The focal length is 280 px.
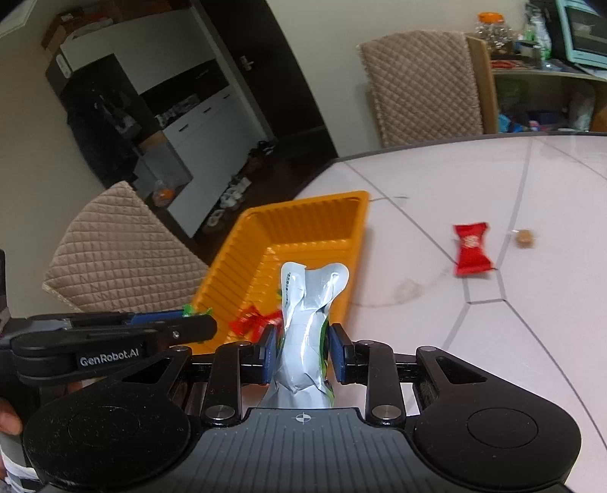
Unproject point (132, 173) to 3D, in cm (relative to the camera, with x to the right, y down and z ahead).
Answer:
(-132.7, -68.6, 183.8)

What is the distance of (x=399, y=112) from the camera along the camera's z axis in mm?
984

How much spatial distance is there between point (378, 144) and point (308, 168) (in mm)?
1015

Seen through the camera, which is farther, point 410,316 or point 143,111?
point 143,111

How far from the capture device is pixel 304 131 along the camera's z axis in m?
2.961

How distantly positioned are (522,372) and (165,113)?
2.694m

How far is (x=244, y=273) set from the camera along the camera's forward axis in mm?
436

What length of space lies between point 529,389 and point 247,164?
290.3 cm

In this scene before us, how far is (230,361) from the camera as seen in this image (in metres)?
0.082

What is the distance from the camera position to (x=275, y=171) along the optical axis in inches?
100.48

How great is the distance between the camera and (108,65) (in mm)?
1360

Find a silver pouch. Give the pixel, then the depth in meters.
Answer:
(309,334), 0.131 meters

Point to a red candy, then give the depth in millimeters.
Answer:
[471,248], 295 millimeters

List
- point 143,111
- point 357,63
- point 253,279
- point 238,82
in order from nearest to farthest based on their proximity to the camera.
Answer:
point 253,279 → point 357,63 → point 143,111 → point 238,82

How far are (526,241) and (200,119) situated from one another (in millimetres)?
2599

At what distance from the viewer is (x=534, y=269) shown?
0.857ft

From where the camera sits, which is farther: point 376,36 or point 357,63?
point 357,63

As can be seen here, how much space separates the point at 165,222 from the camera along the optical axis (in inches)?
78.30

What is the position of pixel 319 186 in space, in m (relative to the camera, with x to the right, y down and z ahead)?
(0.032, -0.156, 0.571)
